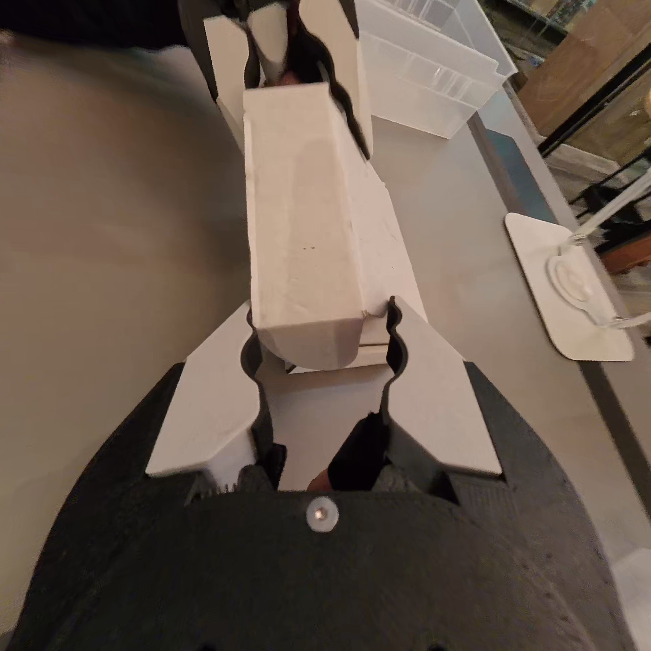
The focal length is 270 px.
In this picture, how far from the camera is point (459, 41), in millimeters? 422 millimeters
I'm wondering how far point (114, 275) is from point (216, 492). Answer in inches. 7.7 inches
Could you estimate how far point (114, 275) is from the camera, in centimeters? 19.5 centimeters
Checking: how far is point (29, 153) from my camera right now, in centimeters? 20.5 centimeters
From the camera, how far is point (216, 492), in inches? 2.6 inches
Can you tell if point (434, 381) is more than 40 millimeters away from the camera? yep
